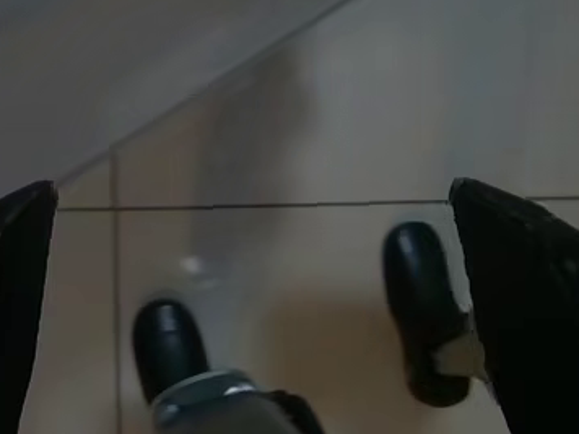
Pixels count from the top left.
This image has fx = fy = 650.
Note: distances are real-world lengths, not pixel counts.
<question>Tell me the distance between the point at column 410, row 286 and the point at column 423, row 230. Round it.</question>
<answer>6 centimeters.</answer>
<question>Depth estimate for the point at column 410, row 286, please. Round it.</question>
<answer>67 centimeters.</answer>
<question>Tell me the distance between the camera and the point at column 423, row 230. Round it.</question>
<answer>69 centimeters.</answer>
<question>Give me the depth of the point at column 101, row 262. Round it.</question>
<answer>61 centimeters.</answer>
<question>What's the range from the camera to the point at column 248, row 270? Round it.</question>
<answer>65 centimeters.</answer>
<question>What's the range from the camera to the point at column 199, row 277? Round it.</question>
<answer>63 centimeters.</answer>
